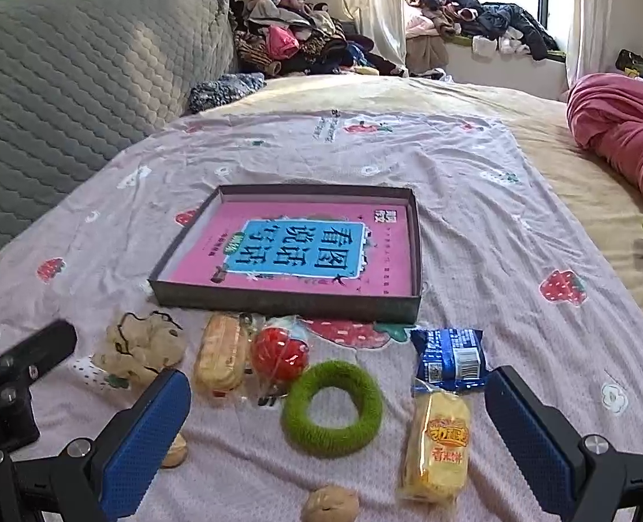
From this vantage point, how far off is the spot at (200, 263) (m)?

0.441 m.

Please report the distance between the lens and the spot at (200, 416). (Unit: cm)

26.6 cm.

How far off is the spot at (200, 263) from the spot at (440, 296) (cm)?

29.7 cm.

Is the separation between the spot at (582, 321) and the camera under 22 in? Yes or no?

Yes.

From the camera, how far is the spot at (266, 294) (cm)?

35.4 cm.

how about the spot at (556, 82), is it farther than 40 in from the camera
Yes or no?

Yes.

